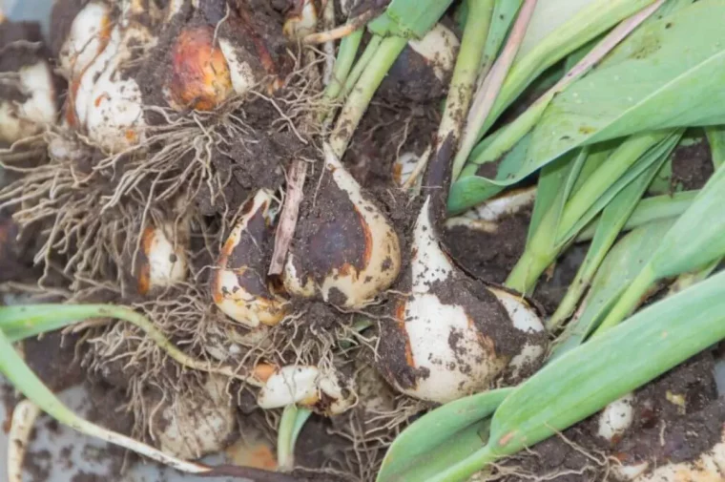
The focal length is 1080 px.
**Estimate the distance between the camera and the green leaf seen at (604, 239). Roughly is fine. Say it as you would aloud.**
Thirty centimetres

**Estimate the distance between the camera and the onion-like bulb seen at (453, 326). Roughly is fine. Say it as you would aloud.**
Twenty-eight centimetres

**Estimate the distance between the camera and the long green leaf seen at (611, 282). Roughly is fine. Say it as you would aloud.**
Thirty centimetres

